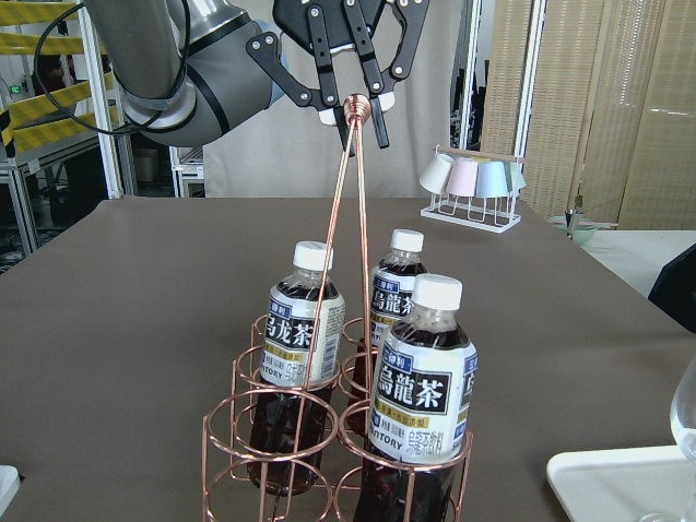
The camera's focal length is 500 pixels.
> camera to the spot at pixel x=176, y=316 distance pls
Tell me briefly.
Close to 82.9 cm.
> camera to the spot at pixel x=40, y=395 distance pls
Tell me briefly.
Close to 63.6 cm.
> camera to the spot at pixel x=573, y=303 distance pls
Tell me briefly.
Close to 88.8 cm.
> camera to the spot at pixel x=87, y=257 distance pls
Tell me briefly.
Close to 105.7 cm.
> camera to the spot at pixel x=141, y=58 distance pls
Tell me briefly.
Close to 39.3 cm.
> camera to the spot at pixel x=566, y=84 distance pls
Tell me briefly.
Close to 180.8 cm.
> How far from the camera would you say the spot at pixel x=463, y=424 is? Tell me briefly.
Roughly 34.4 cm from the viewpoint.
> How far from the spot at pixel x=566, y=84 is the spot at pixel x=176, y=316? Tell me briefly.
Estimated: 161.7 cm.
